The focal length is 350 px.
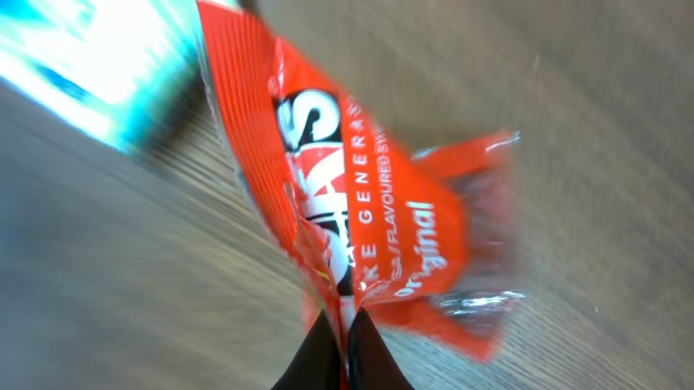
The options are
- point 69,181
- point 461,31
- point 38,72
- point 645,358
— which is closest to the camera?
point 38,72

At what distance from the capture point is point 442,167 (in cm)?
17.9

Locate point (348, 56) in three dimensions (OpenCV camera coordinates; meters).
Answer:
(0.002, -0.065, 0.166)

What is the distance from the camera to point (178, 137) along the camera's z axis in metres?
0.152

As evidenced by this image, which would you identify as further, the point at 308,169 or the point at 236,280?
the point at 236,280

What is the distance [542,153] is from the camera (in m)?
0.191

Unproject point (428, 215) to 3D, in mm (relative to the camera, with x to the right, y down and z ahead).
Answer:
(40, 10, 163)

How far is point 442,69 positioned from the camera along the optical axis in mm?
176

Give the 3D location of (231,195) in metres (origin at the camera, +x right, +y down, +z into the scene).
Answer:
(-0.050, 0.000, 0.158)

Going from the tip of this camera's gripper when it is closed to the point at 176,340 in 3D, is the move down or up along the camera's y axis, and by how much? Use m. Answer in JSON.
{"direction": "down", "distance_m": 0.031}

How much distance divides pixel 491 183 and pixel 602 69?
94 mm

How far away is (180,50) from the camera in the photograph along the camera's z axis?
4.98 inches

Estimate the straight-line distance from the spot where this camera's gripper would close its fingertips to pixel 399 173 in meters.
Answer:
0.077

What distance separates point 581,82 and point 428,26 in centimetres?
9.5

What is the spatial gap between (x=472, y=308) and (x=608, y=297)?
91 mm

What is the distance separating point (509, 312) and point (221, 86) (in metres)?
0.184

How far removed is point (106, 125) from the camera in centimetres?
12.2

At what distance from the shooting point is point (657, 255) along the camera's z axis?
21.3cm

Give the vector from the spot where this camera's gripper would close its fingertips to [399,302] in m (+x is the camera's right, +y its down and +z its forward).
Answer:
(0.028, 0.019, 0.079)

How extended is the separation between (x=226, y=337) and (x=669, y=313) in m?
0.264

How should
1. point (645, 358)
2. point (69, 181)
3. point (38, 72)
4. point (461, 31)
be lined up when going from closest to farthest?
1. point (38, 72)
2. point (69, 181)
3. point (461, 31)
4. point (645, 358)

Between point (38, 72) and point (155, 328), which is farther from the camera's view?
point (155, 328)

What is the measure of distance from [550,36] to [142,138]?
205 mm

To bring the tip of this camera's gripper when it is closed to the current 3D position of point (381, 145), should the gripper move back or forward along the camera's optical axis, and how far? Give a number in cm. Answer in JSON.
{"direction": "forward", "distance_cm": 5.4}

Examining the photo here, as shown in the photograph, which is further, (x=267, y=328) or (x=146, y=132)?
(x=267, y=328)

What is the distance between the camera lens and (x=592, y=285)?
204 mm

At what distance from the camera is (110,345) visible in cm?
15.1
